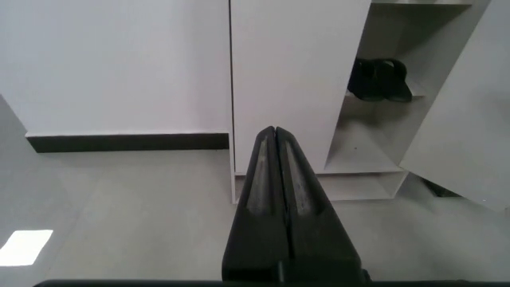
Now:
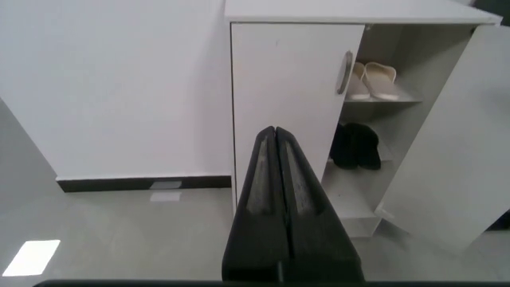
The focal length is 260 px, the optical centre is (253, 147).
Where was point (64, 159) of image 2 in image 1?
[34, 110]
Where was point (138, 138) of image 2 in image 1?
[119, 82]
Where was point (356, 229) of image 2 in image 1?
[374, 190]
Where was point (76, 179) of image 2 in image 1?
[49, 137]
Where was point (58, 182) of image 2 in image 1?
[28, 139]
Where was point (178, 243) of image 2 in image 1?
[167, 205]
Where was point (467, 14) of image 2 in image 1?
out of view
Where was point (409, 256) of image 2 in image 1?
[438, 219]
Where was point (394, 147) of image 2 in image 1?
[424, 81]
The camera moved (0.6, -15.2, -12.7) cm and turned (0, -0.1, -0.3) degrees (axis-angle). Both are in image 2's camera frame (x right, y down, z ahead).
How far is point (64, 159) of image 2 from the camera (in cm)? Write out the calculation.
In image 1: (34, 110)
Lens distortion: small
With the camera's turn undone = (34, 110) rotated by (0, 0.1, 0.3) degrees = (35, 109)
Parallax in y = 109 - 159 = -50 px
Pixels from centre = 109 - 147 = -38 px
Depth = (focal length * move down - pixels from centre * move ahead) / parallax = (260 * (-15.2) - (-38) * (-12.7)) / (-50) = (-3952 - 482.6) / (-50) = -4434.6 / (-50) = 88.7 cm
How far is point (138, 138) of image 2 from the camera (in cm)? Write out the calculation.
In image 1: (119, 82)
Lens distortion: small
With the camera's turn undone = (119, 82) rotated by (0, 0.1, 0.3) degrees = (120, 81)
Parallax in y = 81 - 138 = -57 px
Pixels from centre = 81 - 147 = -66 px
Depth = (focal length * move down - pixels from centre * move ahead) / parallax = (260 * (-15.2) - (-66) * (-12.7)) / (-57) = (-3952 - 838.2) / (-57) = -4790.2 / (-57) = 84.0 cm
